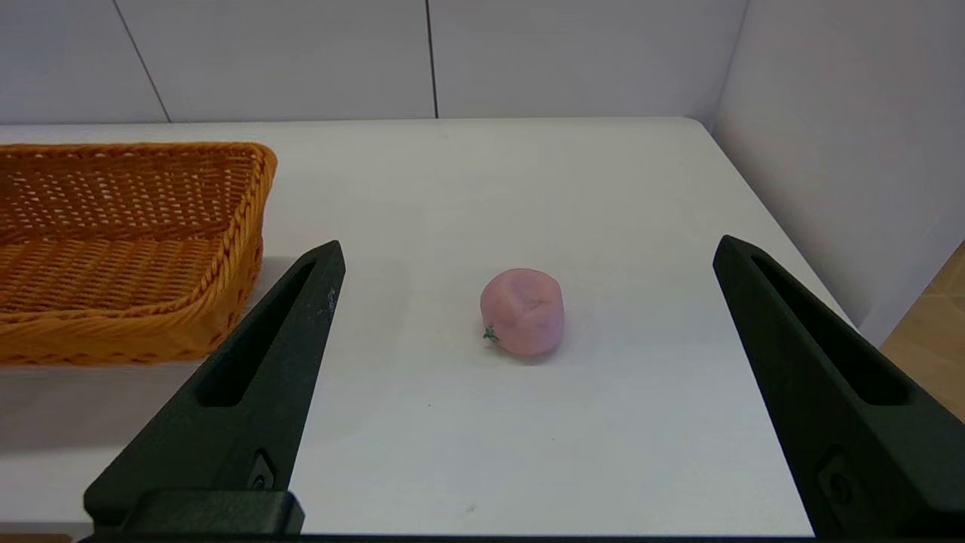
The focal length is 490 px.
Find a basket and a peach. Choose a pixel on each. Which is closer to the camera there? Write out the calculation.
Basket: at (132, 217), depth ≈ 48.1 cm
Peach: at (521, 300), depth ≈ 37.3 cm
Depths: 37.3 < 48.1
Closer: peach
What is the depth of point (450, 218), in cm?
53.5
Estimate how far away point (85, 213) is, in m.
0.477
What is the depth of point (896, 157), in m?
0.405
